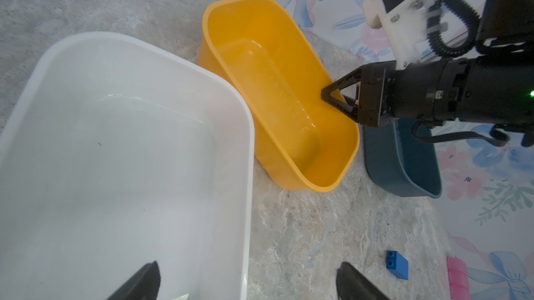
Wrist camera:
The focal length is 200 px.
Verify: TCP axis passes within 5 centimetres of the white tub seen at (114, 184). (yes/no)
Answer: No.
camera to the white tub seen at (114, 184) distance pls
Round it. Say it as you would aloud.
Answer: Eighteen centimetres.
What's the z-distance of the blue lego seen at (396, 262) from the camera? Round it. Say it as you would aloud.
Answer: Thirty-four centimetres.
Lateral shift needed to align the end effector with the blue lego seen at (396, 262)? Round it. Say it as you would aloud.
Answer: Twenty-six centimetres to the right.
